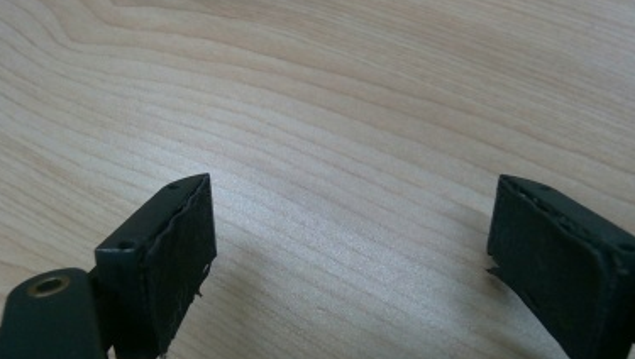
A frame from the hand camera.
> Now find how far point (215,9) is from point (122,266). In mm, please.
130 mm
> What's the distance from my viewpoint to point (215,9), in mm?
156 mm
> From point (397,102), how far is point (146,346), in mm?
103 mm
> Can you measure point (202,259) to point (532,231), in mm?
73 mm
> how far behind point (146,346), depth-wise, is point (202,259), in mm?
21 mm
